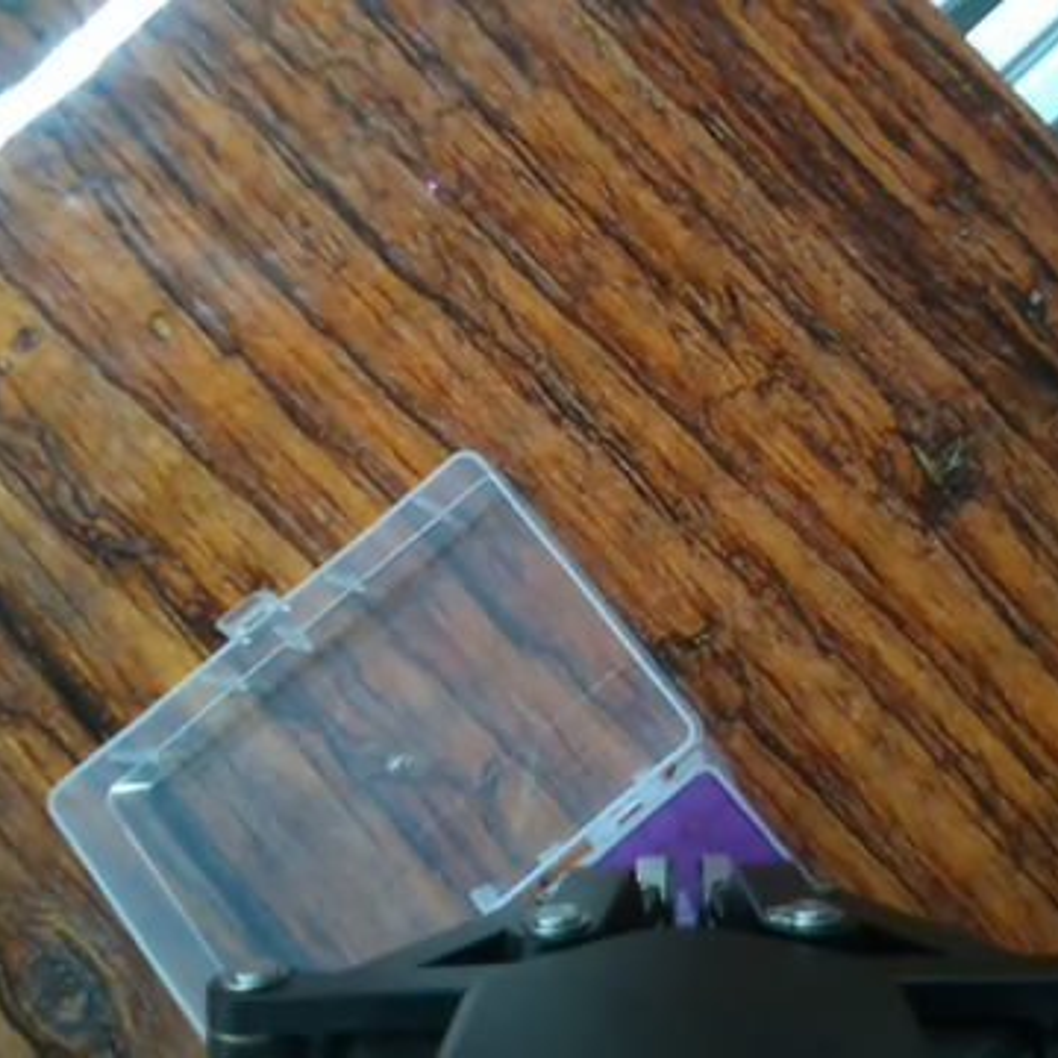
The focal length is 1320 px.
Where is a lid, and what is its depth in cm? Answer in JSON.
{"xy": [415, 730], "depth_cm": 32.3}
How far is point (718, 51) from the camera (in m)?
0.33
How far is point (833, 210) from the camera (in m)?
0.33
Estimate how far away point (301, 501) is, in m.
0.33
